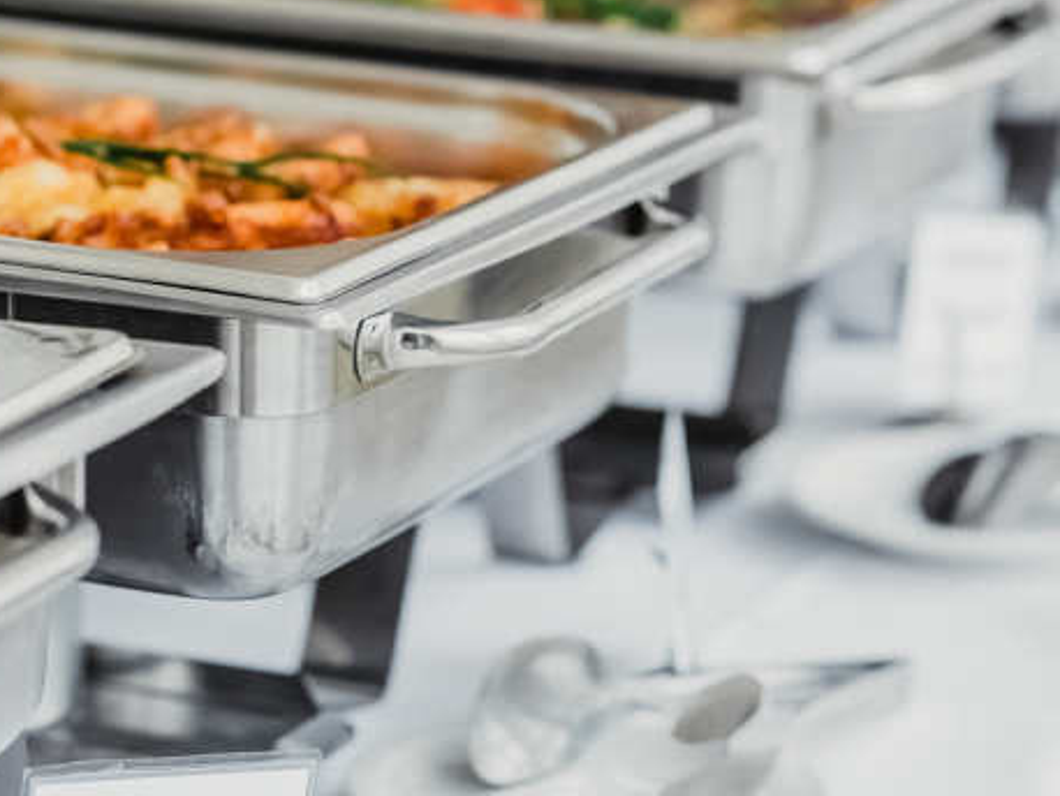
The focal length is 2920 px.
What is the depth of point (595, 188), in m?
1.312
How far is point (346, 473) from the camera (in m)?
1.190
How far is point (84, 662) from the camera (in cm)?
142.7
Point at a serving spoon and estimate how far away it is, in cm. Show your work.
Pixel: (709, 709)
Opposite edges: (473, 718), (903, 690)
Span in pixels = sqrt((903 - 473)^2 + (718 - 690)^2) = 431 px
Physical span ≈ 19.3 cm
Depth = focal length * physical span / span in pixels = 2920 * 19.3 / 431 = 130.8 cm
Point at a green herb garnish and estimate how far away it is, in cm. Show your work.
Pixel: (214, 163)
Opposite edges: (63, 149), (396, 174)
Span in pixels = sqrt((396 - 63)^2 + (174 - 149)^2) = 334 px
Physical span ≈ 16.0 cm
Depth = focal length * physical span / span in pixels = 2920 * 16.0 / 334 = 139.9 cm
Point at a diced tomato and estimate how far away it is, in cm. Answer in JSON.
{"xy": [491, 1], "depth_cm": 174.5}
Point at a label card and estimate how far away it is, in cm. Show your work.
Pixel: (970, 311)
Opposite edges: (950, 410), (991, 214)
Span in pixels = sqrt((991 - 950)^2 + (410 - 214)^2) = 200 px
Physical span ≈ 11.9 cm
Depth = focal length * physical span / span in pixels = 2920 * 11.9 / 200 = 173.7 cm
